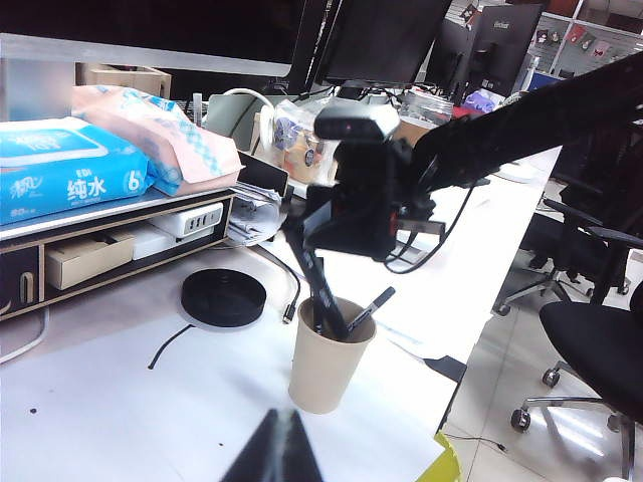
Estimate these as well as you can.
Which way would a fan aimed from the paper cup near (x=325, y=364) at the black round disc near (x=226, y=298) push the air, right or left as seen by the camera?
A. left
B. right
A.
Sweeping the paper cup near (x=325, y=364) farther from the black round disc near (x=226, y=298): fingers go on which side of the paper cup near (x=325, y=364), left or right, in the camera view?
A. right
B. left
B.
